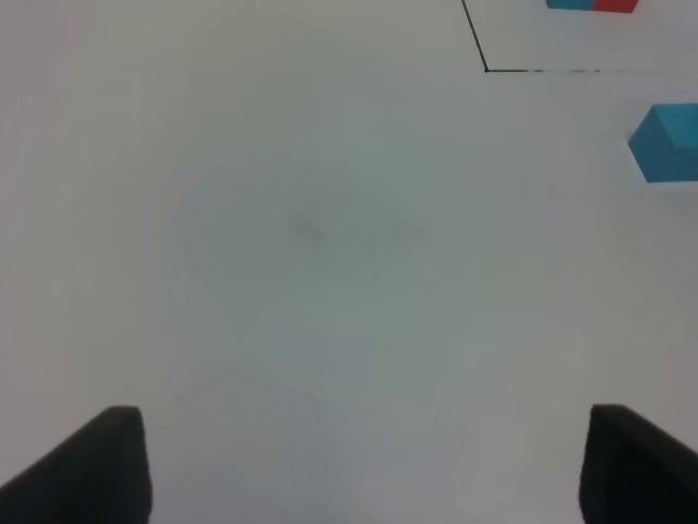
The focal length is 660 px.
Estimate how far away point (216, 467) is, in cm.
32.4
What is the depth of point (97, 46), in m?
0.501
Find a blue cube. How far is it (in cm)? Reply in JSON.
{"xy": [665, 141], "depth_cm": 44.8}
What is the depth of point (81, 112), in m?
0.459
